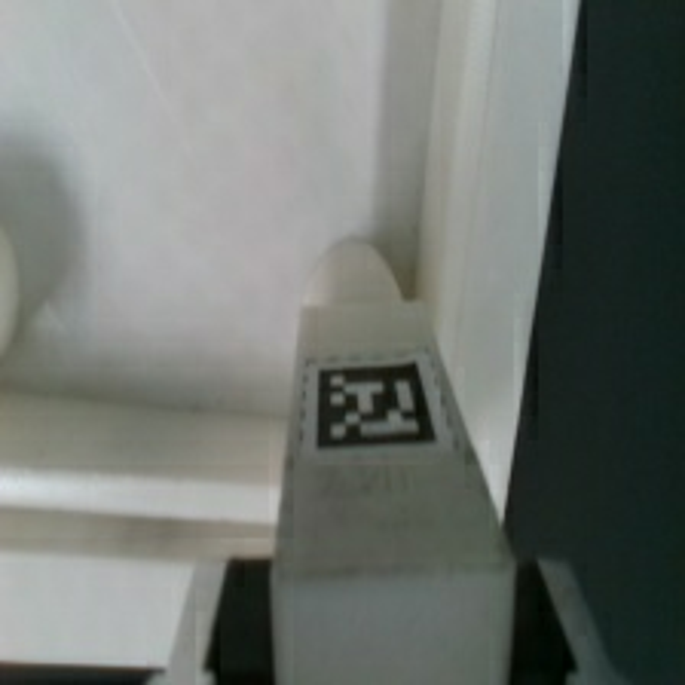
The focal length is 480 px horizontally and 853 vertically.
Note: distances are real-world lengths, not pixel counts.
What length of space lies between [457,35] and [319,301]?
5.6cm

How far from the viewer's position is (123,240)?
14.3 centimetres

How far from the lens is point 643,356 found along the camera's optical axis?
171 millimetres

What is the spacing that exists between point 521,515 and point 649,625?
0.222ft

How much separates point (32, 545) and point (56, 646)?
0.019 m

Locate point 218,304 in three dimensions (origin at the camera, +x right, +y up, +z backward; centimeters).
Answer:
(-4.0, 0.6, -15.0)

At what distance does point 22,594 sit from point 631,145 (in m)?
0.196

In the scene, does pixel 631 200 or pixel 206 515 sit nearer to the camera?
pixel 206 515

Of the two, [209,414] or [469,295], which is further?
[209,414]

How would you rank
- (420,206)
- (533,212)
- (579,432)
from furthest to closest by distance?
(579,432), (420,206), (533,212)

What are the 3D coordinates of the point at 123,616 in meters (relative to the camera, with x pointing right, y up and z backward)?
(-0.063, -0.044, -0.137)

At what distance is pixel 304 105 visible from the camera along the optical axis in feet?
0.462

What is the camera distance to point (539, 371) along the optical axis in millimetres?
168

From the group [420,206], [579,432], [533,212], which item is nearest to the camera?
[533,212]

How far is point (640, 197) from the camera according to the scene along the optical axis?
0.523 feet

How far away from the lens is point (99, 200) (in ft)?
0.460

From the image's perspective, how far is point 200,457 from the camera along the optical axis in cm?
14.1

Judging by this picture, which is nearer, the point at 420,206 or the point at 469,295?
the point at 469,295

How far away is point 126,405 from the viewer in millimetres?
153

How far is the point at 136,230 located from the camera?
5.63 inches

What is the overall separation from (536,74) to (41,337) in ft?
0.480

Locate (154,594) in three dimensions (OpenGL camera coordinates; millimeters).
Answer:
(-55, -41, -137)

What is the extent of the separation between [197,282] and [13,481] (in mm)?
56
